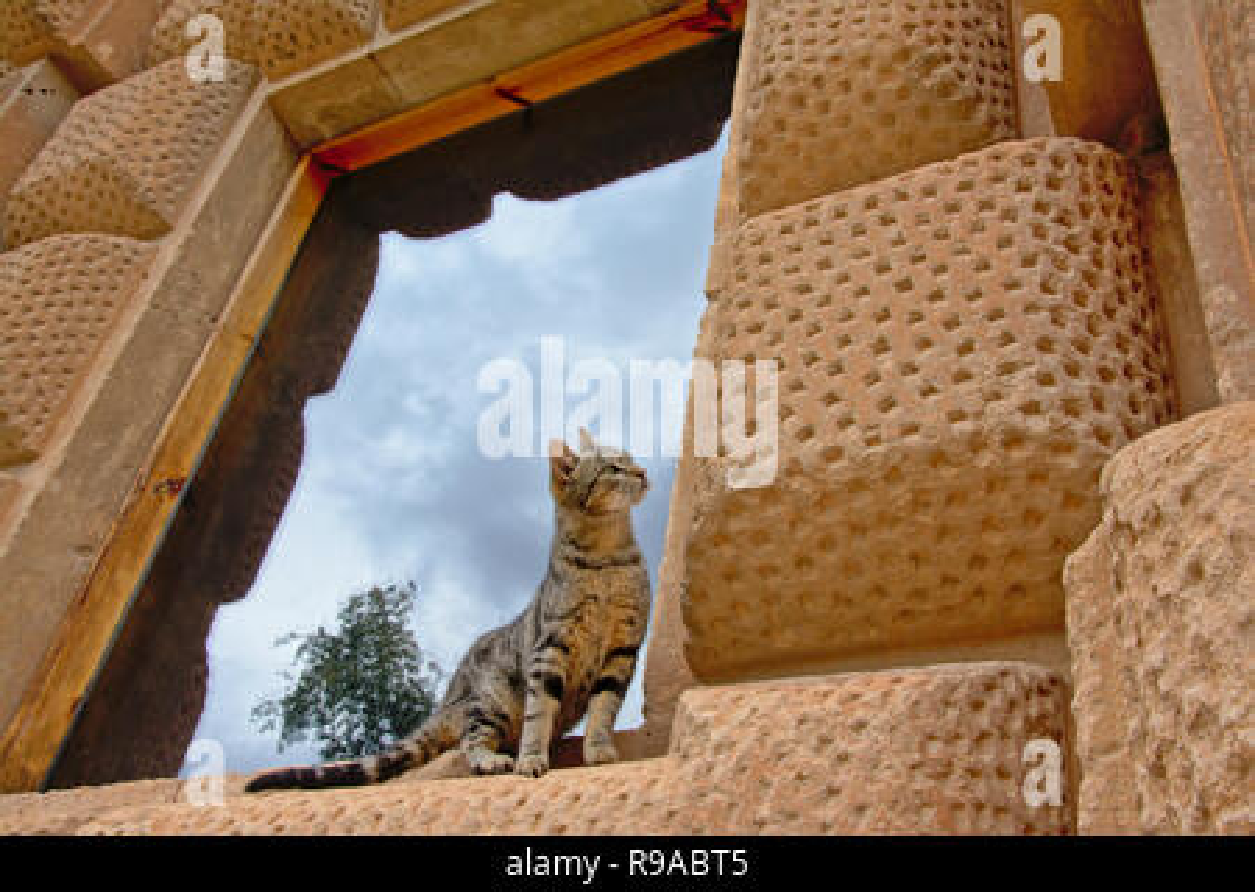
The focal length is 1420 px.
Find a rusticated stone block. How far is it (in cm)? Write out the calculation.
Location: (924, 408)
Edges: (740, 675), (1097, 146)
Size in the image = sqrt((1097 - 740)^2 + (675 - 146)^2) = 638 px
True size ≈ 72.0 cm
Depth = focal length * true size / size in the image = 1420 * 72.0 / 638 = 160.3 cm
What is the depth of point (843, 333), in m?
1.667
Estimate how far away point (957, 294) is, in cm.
162.2
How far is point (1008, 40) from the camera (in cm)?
199.9
